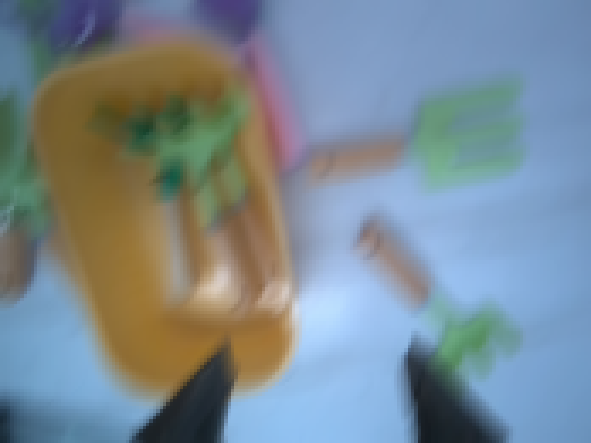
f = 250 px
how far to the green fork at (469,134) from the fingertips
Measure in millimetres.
Measured from the fingertips, the green fork at (469,134) is 215 mm away.

